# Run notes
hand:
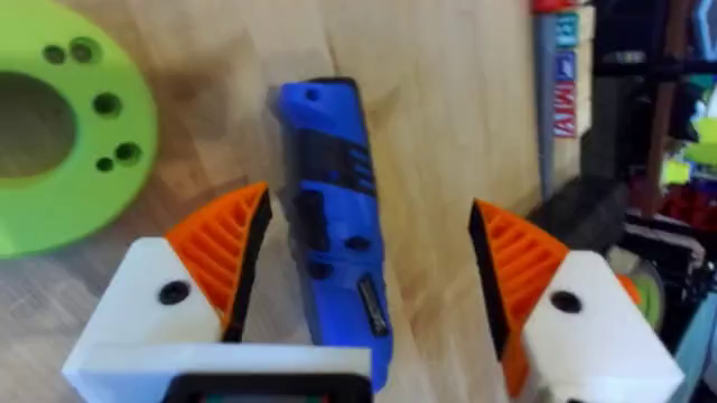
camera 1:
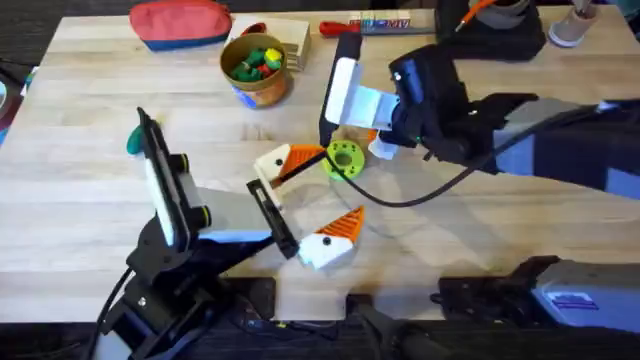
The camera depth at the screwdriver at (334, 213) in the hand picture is 8 in.
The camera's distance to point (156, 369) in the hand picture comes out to 4 in.
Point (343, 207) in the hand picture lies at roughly 8 in from the camera.
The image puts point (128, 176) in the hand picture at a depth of 6 in.
